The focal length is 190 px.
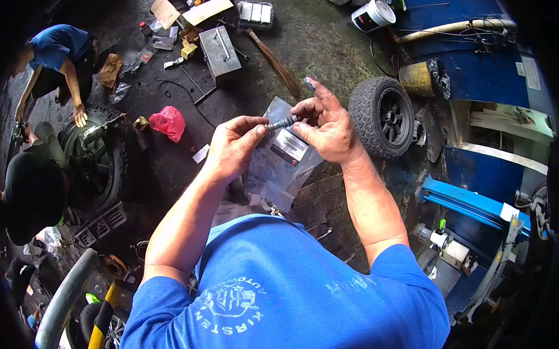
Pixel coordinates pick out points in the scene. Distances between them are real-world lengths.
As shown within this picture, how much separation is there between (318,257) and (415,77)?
2.21 meters

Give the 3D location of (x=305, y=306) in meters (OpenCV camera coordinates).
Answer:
(0.030, 0.150, 0.175)

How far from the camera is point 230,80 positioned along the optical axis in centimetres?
112.0

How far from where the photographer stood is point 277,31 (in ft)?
3.79

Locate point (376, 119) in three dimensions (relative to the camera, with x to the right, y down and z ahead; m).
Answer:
(0.762, -0.443, 1.296)

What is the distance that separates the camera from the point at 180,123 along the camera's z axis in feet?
3.24

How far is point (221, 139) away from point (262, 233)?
18.3 centimetres

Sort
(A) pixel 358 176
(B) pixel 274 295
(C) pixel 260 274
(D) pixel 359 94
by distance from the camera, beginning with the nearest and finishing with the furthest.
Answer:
(B) pixel 274 295 < (C) pixel 260 274 < (A) pixel 358 176 < (D) pixel 359 94

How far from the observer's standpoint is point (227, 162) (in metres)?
0.27

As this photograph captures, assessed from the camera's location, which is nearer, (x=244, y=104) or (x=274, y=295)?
(x=274, y=295)

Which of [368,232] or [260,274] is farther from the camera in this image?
[368,232]

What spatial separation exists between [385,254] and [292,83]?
1.30 meters

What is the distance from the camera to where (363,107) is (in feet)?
4.24

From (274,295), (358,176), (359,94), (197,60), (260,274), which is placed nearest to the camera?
(274,295)

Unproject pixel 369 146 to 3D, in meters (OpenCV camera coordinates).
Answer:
(0.744, -0.235, 1.424)

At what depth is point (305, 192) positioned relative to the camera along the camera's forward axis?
4.824 feet

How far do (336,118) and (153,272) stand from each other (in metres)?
0.37

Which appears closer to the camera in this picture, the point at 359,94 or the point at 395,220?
the point at 395,220

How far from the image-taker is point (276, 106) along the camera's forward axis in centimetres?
31.9

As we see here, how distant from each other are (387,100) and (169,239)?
1.77m

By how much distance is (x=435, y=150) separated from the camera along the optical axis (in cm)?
198.7

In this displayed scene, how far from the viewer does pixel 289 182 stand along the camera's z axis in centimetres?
37.7

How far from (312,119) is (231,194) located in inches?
39.52
